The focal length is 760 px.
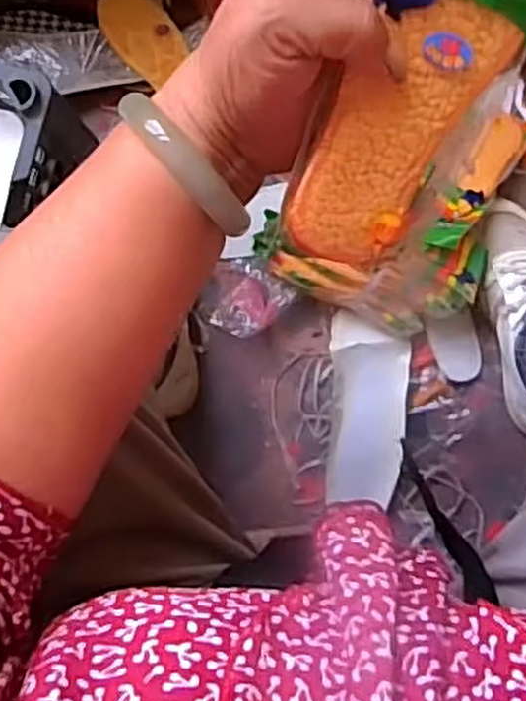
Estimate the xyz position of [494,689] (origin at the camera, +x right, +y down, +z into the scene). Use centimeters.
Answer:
(7.4, 10.8, 28.1)

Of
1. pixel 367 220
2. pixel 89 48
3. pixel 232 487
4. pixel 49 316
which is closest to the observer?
pixel 49 316

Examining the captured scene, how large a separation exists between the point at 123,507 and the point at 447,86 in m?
0.281

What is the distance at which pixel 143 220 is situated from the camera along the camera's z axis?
0.284 m

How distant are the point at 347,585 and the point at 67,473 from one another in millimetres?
116

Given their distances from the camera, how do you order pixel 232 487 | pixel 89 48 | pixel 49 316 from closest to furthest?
pixel 49 316
pixel 89 48
pixel 232 487

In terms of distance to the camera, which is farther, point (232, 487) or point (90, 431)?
point (232, 487)

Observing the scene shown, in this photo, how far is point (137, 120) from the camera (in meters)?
0.291

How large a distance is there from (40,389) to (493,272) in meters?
0.590

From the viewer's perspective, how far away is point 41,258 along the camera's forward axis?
28.5 centimetres

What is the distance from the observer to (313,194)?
30.6 cm

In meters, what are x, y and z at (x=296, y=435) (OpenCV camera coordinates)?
(0.033, 0.084, 0.828)

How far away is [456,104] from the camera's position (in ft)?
0.940

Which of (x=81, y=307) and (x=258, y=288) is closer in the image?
(x=81, y=307)

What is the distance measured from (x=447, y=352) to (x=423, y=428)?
81 millimetres

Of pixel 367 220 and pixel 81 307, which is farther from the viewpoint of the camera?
pixel 367 220

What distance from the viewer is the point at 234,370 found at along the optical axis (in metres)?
0.824

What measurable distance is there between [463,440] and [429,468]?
45mm

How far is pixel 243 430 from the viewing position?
836 millimetres

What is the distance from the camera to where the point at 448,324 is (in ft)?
2.678

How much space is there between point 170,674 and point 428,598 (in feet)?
0.351

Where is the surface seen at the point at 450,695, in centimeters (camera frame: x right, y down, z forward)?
(6.0, 11.0, 28.1)

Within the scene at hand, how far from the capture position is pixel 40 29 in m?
0.766
